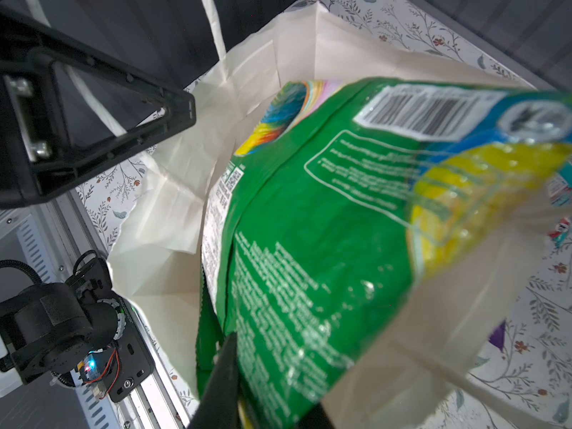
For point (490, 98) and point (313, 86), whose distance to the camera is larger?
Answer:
Looks like point (313, 86).
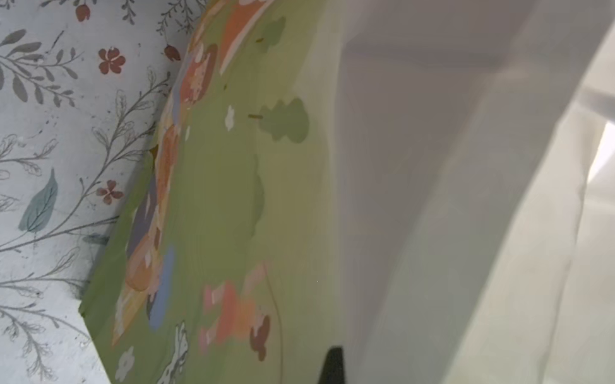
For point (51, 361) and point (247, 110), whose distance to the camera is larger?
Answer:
Looks like point (51, 361).
